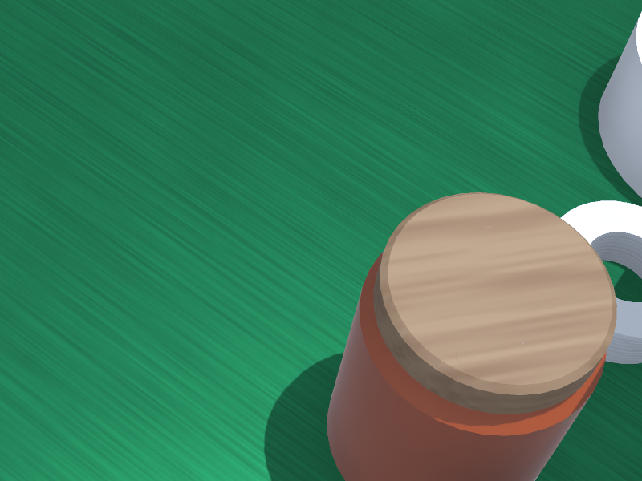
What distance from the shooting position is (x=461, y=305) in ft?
1.061

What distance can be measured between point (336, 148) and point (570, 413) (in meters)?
0.184

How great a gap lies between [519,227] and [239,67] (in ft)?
0.641

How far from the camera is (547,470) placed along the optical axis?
407 millimetres

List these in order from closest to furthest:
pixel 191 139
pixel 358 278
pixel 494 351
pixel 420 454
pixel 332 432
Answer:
pixel 494 351 < pixel 420 454 < pixel 332 432 < pixel 358 278 < pixel 191 139

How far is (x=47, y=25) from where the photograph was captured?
50.0cm

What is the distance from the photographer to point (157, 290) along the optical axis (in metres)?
0.429

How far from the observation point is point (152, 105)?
48.1cm

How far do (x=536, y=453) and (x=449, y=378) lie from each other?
4.9 centimetres

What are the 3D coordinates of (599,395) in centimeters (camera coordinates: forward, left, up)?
(42.7, -10.1, -5.6)

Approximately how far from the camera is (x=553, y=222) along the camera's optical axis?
34.5 centimetres

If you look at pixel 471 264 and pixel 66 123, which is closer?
pixel 471 264

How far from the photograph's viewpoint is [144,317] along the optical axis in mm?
422

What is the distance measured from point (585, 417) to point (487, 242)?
0.114 m

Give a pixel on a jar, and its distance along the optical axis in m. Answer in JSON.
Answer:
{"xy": [471, 345], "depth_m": 0.316}

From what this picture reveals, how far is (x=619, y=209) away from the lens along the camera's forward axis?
1.493 ft

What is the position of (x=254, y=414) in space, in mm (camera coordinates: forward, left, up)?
(405, 23, -60)

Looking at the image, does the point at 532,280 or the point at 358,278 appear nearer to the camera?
the point at 532,280
